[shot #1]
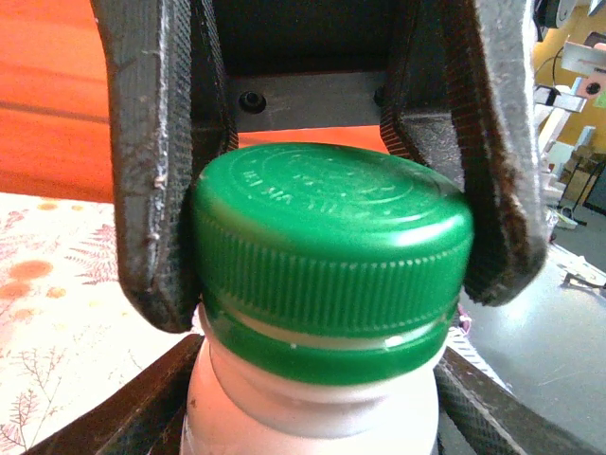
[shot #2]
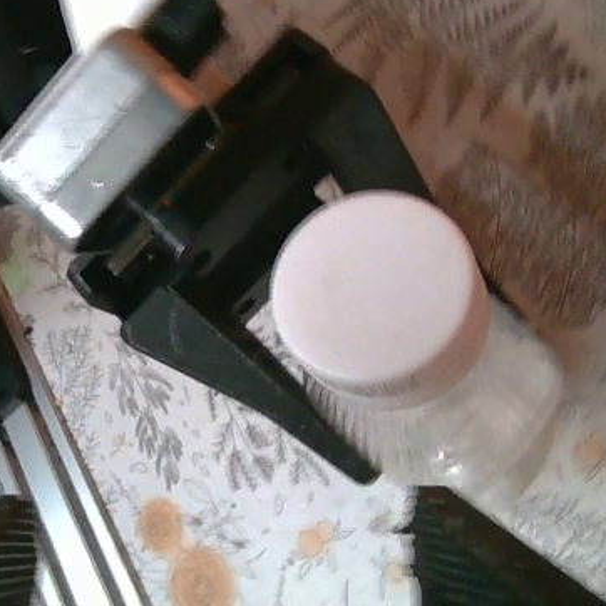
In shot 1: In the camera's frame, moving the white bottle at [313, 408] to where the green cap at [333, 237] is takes 0.2 cm right, 2.8 cm up and 1.2 cm back.
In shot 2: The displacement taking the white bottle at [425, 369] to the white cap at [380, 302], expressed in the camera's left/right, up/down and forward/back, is 0.7 cm left, 1.2 cm up and 0.4 cm forward.
